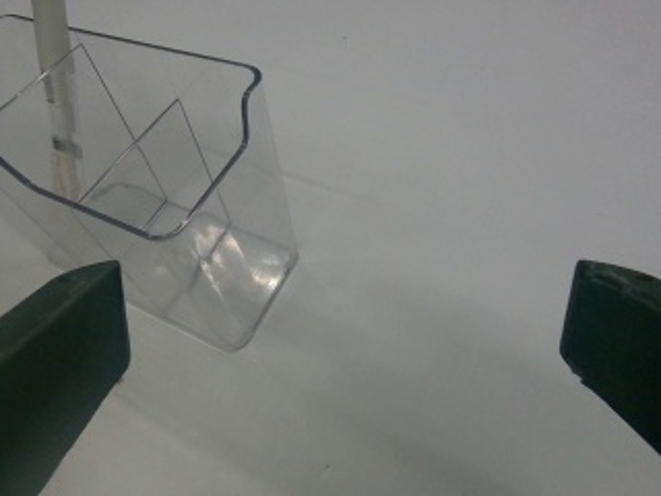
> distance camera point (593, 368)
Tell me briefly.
From the viewpoint of this photo, point (593, 368) is 3.3 in away.
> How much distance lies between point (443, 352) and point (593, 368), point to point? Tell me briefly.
The distance from point (443, 352) to point (593, 368) is 4.2 in.
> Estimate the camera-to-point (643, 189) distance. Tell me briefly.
In camera coordinates, point (643, 189) has a depth of 9.0 in.
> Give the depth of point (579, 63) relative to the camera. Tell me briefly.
The distance between the lens and point (579, 63) is 11.2 in.
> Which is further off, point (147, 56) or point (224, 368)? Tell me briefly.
Between point (147, 56) and point (224, 368), the more distant from the lens is point (224, 368).
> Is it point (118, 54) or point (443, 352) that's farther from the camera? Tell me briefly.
Given point (118, 54) and point (443, 352), the farther one from the lens is point (443, 352).
